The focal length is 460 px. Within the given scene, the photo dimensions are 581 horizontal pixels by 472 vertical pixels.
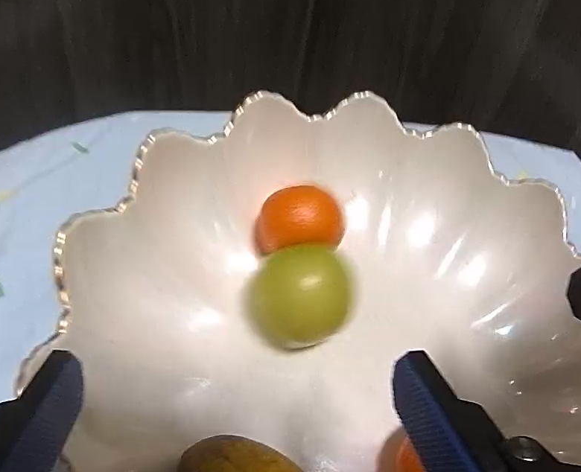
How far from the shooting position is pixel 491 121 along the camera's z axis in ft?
1.516

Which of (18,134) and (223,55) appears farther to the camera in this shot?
(223,55)

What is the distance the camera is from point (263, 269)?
20.8 centimetres

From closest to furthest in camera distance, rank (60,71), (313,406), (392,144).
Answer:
(313,406)
(392,144)
(60,71)

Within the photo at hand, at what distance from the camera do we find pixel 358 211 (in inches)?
10.25

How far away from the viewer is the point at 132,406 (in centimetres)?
17.2

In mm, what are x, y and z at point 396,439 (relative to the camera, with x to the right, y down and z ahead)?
(53, 97, 202)

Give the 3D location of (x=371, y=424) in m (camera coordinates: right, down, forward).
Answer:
(0.041, 0.090, 0.205)

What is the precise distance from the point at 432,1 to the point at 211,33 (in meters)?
0.243

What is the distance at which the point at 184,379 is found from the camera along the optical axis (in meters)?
0.199

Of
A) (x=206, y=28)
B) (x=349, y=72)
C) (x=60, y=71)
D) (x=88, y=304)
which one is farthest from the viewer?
(x=349, y=72)

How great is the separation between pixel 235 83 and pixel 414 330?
16.08 inches

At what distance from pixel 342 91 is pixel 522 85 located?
0.255m

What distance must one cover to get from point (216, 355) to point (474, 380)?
0.458 ft

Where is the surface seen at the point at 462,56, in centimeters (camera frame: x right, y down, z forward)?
(19.1, -19.2, 44.4)

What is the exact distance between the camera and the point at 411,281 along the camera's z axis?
25.9cm

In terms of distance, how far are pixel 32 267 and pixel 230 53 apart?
36.6cm

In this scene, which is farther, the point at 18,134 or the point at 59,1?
the point at 18,134

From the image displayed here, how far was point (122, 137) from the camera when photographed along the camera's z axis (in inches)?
11.52

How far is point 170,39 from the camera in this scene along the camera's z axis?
0.416m

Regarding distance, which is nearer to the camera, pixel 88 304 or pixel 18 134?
pixel 88 304

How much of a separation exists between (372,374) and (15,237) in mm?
212

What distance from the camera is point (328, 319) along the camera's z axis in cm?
19.9
